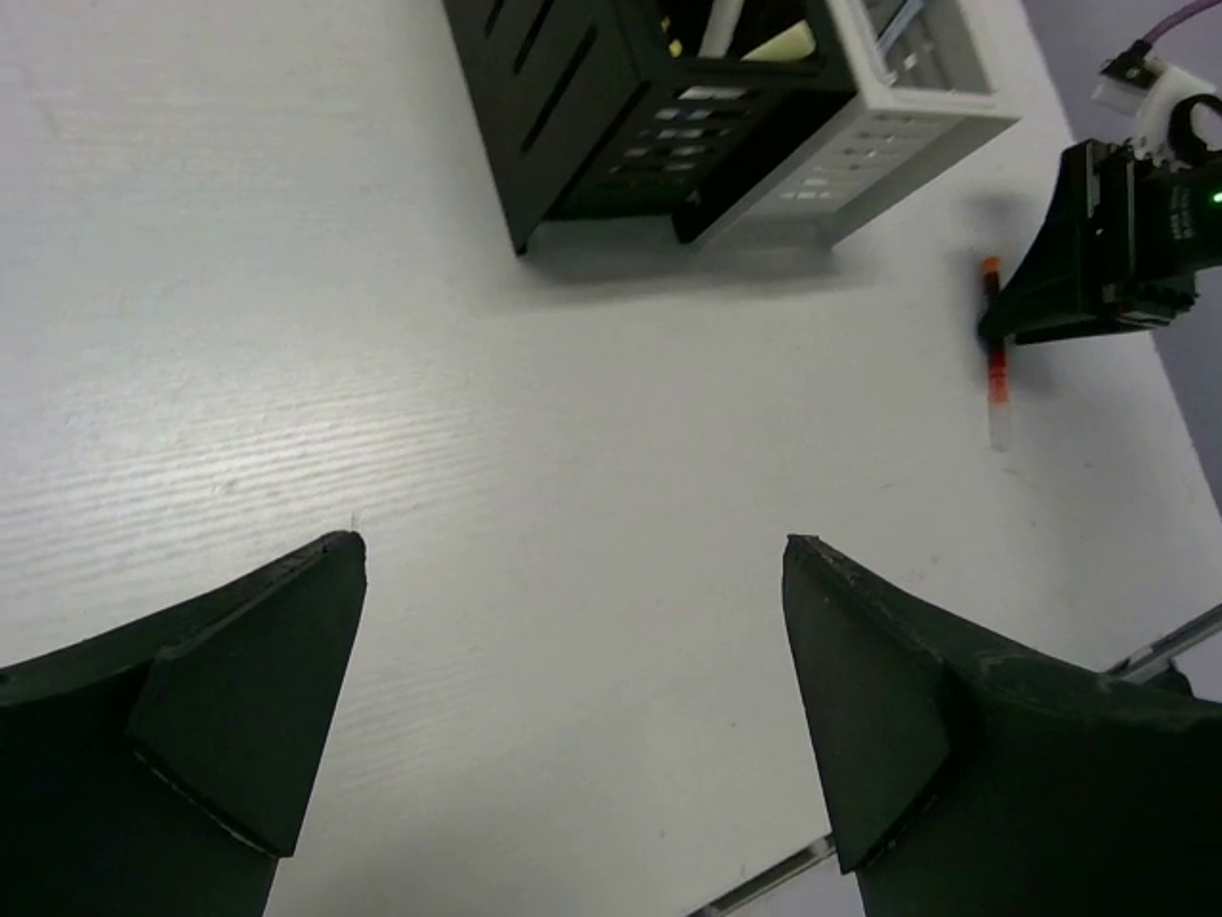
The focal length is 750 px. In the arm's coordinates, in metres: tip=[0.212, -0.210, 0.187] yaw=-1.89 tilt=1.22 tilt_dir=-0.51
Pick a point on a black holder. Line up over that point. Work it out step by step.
Black holder: at (604, 125)
Where the gripper would land: (381, 619)
Error right in the picture: about 0.041 m
Error up in the picture: about 0.169 m
Picture right, in the arm's axes = (cos(yaw), sin(yaw)) = (cos(-1.89), sin(-1.89)) = (-0.314, -0.949)
Picture up, in the arm's axes = (-sin(yaw), cos(yaw)) = (0.949, -0.314)
Move = error right * picture right + error up * picture up = 0.041 * (-0.314, -0.949) + 0.169 * (0.949, -0.314) = (0.148, -0.092) m
New position = tip + move = (0.212, -0.210) + (0.148, -0.092) = (0.360, -0.302) m
Distance to move = sqrt(0.148^2 + (-0.092)^2) = 0.174 m
Lined up before moving (within 0.02 m)? 0.174 >= 0.02, so no
